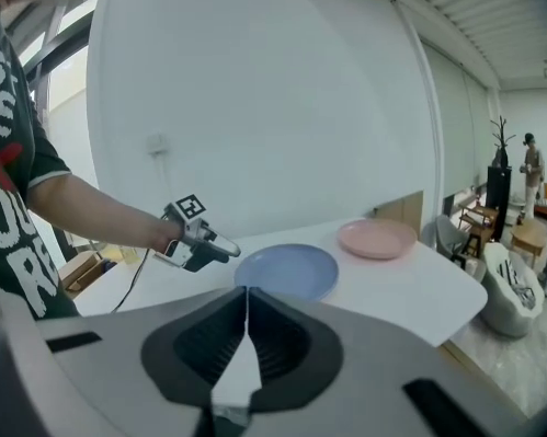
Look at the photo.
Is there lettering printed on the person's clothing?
Yes, there is.

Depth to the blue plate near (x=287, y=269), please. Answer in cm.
44.3

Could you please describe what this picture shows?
A person wearing a device on the hand reaches over a white table holding a blue plate and a pink plate, with a gripper in the foreground and furniture in the background.

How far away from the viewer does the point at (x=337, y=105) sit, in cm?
72.0

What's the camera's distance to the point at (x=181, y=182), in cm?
65.9

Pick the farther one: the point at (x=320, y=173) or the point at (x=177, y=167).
point at (x=320, y=173)

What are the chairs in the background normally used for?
They are normally used for sitting.

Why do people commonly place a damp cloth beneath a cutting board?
It keeps the board from slipping while food is being cut.

